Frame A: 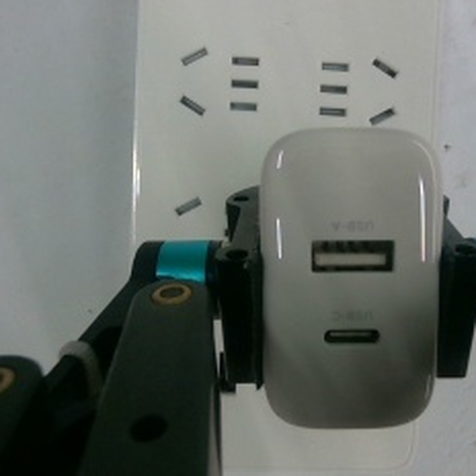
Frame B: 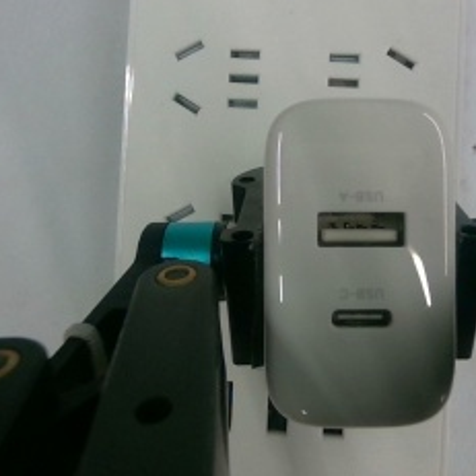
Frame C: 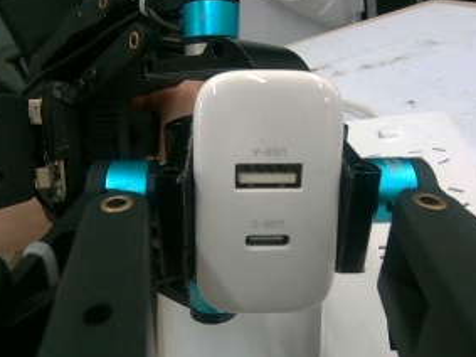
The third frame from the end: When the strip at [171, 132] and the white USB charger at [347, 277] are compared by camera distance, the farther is the strip.
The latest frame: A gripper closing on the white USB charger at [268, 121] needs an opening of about 3.4 cm.
